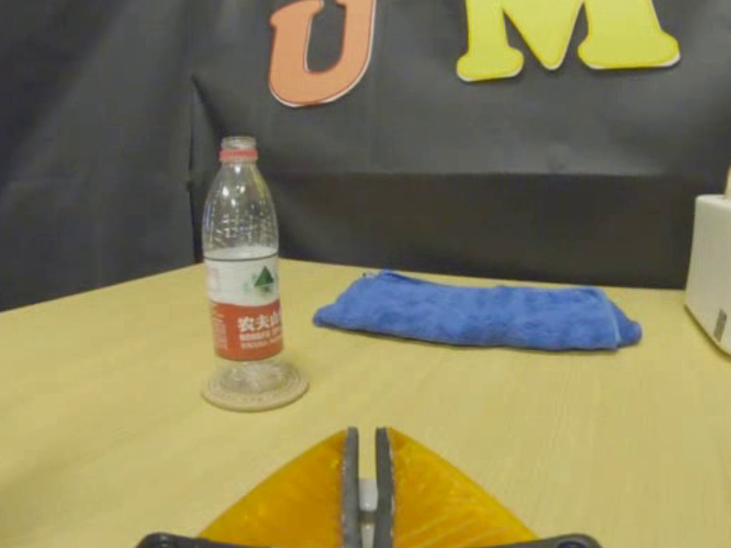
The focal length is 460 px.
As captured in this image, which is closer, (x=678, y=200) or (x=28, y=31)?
(x=678, y=200)

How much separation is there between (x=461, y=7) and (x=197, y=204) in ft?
2.626

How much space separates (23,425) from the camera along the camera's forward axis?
0.251 meters

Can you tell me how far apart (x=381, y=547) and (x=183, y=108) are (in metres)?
1.183

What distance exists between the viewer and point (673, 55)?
417 millimetres

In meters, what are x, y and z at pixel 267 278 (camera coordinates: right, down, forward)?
(-0.074, 0.004, 0.331)

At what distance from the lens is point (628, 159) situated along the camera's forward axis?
0.506 m

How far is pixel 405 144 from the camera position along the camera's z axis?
71.5cm

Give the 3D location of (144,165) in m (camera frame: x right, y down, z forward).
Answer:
(-0.554, -0.296, 0.976)

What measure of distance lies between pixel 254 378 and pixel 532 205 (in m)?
0.475

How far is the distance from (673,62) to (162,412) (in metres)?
0.728

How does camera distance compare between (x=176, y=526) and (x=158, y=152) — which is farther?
(x=158, y=152)

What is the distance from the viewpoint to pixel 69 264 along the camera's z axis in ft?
2.900

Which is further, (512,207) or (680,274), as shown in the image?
(512,207)

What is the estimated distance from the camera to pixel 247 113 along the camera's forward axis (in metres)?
0.922

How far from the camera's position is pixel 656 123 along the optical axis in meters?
0.467

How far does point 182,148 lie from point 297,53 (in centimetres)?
42.0

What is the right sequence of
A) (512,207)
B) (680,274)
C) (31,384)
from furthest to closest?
(512,207) → (680,274) → (31,384)

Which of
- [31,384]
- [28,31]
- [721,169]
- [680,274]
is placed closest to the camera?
[31,384]

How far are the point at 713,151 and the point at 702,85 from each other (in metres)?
0.101

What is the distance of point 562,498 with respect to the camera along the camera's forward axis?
0.198 m

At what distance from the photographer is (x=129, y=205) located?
0.966 meters

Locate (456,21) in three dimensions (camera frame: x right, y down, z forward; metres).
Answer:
(0.153, -0.475, 0.617)
